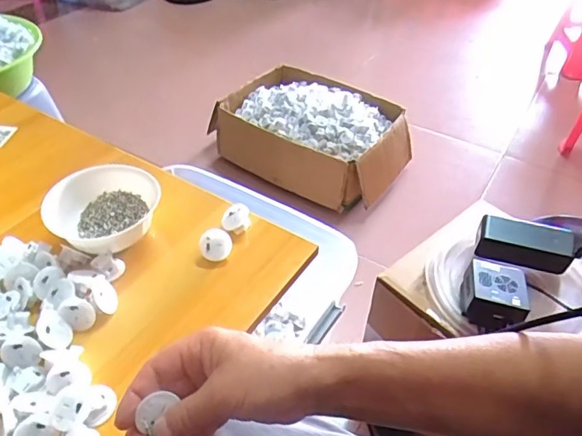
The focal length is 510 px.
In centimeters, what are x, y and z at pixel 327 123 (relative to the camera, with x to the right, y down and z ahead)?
(8.7, -22.7, 122.9)

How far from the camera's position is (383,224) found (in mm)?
1286

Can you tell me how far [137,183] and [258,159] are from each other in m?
0.722

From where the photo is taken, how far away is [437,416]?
37.4 centimetres

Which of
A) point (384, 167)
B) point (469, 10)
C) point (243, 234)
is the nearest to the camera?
point (243, 234)

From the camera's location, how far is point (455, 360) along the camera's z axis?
37.6 centimetres

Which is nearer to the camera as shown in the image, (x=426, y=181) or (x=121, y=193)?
(x=121, y=193)

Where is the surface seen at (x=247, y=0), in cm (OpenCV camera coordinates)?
(-15.1, -74.4, 175.9)

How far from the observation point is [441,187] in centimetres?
136.6

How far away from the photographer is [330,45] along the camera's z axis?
174.0 cm

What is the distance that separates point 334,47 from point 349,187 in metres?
0.743

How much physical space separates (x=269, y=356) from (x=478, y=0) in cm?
237.8

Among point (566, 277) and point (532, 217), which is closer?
point (566, 277)

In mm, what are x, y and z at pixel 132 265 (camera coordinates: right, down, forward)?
(-163, 49, 528)

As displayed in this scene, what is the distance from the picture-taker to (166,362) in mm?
376

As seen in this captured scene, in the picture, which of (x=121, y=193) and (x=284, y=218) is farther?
(x=284, y=218)

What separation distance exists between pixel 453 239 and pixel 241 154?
2.110ft

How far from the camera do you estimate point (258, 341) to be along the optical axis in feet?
1.225

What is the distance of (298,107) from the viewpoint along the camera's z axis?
1265 mm

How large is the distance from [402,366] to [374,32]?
162.8cm

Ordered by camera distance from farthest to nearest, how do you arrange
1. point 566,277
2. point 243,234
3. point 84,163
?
point 566,277 > point 84,163 > point 243,234

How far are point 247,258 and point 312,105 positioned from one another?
0.793 meters

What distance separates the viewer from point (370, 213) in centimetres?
126.5
